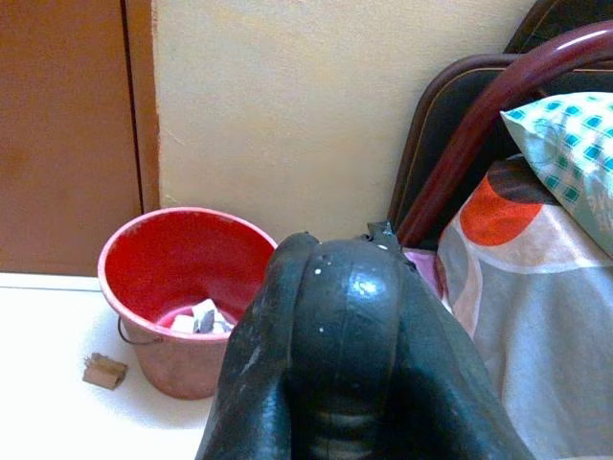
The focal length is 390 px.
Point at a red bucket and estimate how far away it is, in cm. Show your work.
Pixel: (175, 258)
Edge pixels: (140, 362), (207, 209)
Span in the image = sqrt((207 - 140)^2 + (362 - 209)^2) = 167 px
Physical span: about 28.8 cm
Depth = focal length * physical span / span in the image = 390 * 28.8 / 167 = 67.3 cm
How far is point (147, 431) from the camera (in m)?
0.684
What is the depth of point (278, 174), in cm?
71.2
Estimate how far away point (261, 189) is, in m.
0.732
